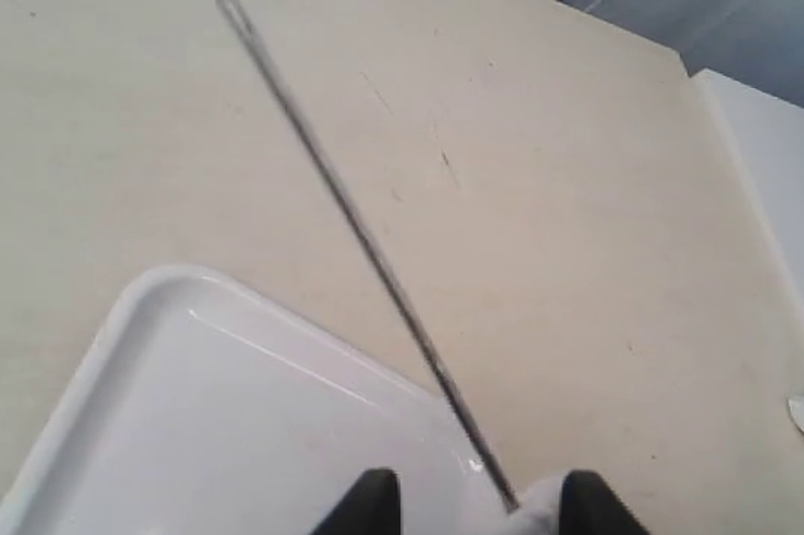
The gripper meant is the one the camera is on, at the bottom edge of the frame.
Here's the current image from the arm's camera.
Prompt: Please estimate how far the metal skewer lies ahead of the gripper tips along its pointing axis.
Response: 25.2 cm

Prompt: The metal skewer - right of the hand or not?
Response: no

